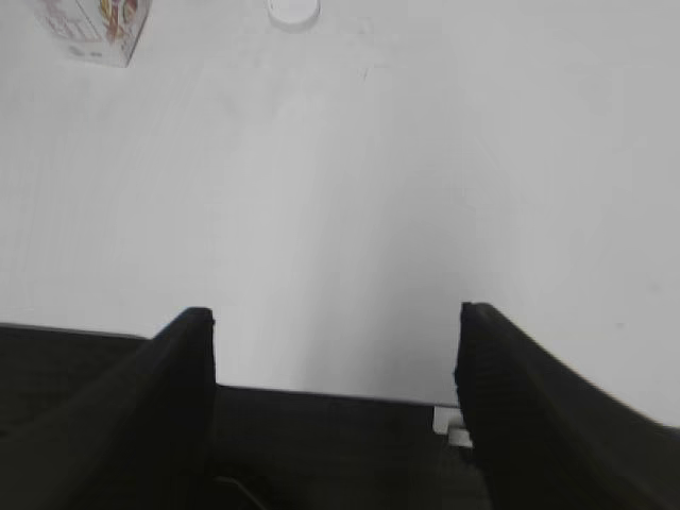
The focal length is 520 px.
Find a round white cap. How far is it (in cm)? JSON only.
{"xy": [293, 20], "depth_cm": 40.3}
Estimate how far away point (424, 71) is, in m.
0.394
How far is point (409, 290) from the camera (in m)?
0.340
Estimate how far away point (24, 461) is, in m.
0.065
